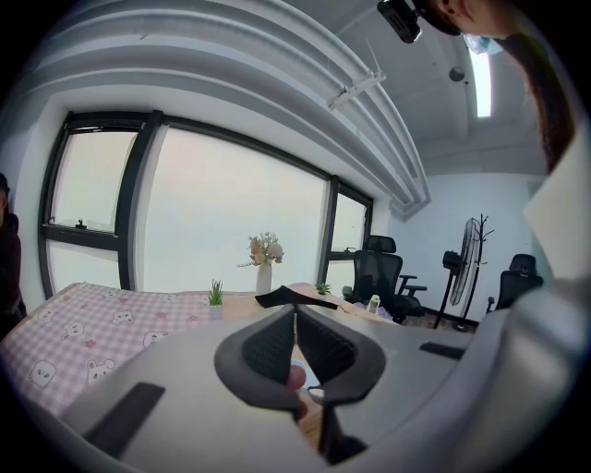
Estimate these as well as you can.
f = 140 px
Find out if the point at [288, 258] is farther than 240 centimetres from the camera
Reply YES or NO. NO.
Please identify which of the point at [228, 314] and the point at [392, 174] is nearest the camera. The point at [228, 314].
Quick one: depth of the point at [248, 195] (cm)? 104.9 centimetres.
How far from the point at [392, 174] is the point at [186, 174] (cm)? 214.4 centimetres.
